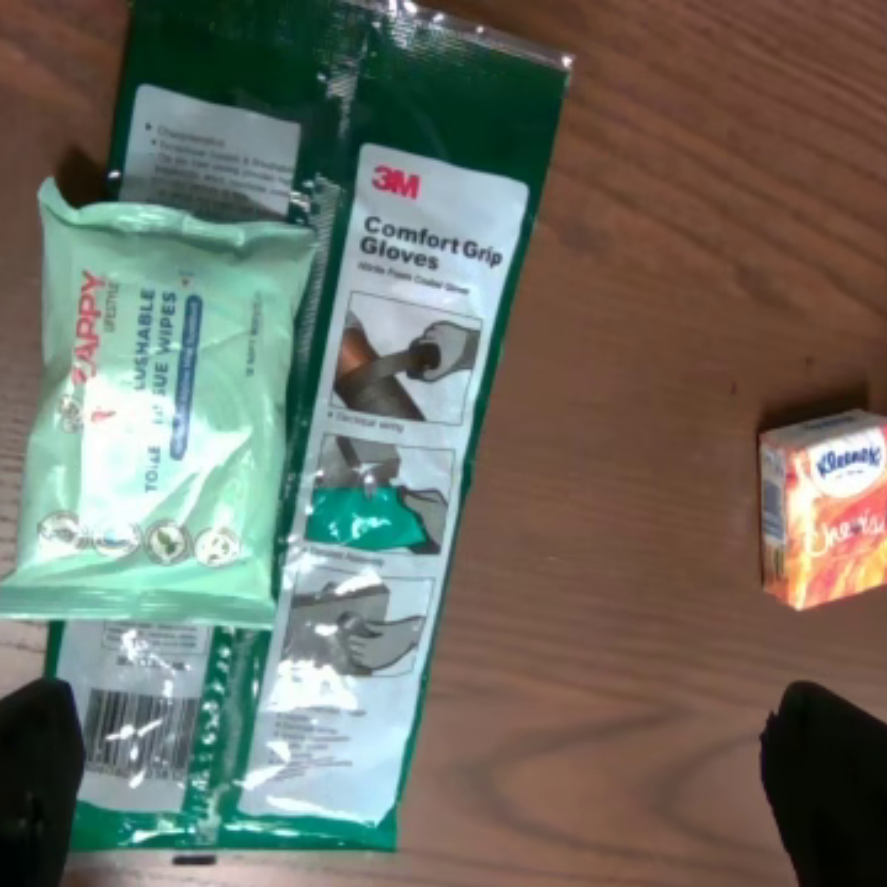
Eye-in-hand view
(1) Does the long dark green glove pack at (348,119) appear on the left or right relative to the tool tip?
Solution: left
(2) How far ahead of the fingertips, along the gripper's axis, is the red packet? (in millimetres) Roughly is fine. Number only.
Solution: 220
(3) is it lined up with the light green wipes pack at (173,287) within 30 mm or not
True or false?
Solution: False.
